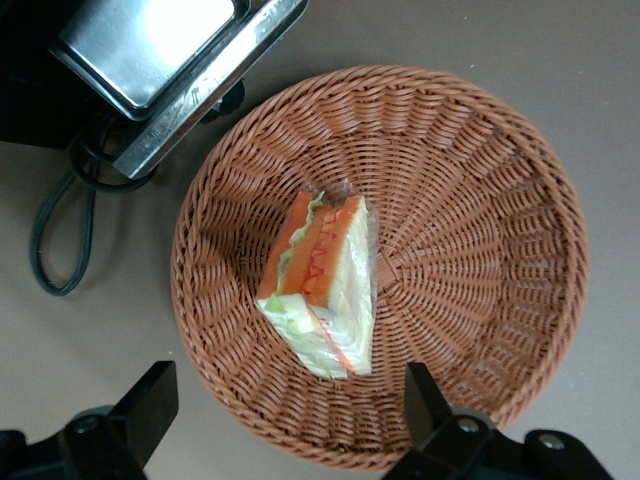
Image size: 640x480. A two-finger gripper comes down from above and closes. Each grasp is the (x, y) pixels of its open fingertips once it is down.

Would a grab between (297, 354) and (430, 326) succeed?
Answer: No

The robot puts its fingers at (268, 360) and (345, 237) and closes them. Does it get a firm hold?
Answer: No

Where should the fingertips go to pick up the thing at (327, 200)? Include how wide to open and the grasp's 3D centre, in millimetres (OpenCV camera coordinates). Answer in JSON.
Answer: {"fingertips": [[233, 280], [381, 316]], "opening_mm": 89, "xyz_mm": [-9, 31, 228]}

